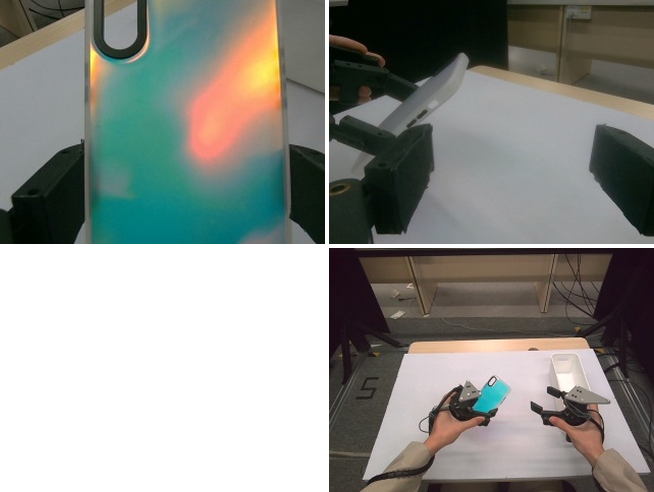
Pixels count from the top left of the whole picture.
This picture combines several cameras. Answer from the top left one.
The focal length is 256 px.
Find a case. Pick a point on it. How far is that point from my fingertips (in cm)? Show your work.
Where the fingertips would meet: pixel (187, 157), depth ≈ 11.4 cm
Case: pixel (187, 146), depth ≈ 8.2 cm
Forward = object depth - fingertip depth = 8.2 - 11.4 = -3.2 cm
Right of the fingertips ≈ -0.3 cm
Down from the fingertips ≈ -0.6 cm
Straight-line distance = √(forward² + right² + down²) = √((-3.2)² + (-0.3)² + (-0.6)²) = 3.3 cm
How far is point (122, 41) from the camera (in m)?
0.368
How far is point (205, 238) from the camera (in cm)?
8.4
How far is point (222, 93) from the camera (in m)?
0.081
